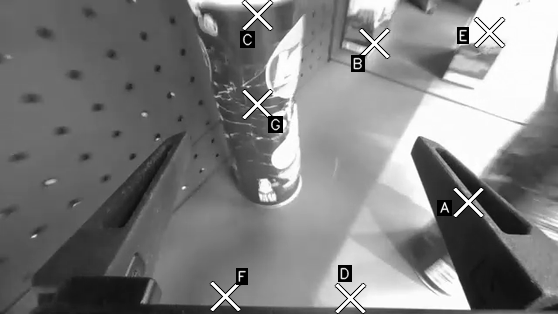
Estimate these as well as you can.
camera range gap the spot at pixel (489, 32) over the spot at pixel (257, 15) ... 19 cm
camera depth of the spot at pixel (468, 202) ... 9 cm
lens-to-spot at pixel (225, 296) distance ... 24 cm
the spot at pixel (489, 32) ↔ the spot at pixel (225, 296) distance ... 41 cm
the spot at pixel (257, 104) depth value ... 18 cm
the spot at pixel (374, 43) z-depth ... 43 cm
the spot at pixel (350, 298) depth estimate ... 24 cm
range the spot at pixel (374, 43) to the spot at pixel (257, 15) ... 34 cm
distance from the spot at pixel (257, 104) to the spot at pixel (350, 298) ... 18 cm
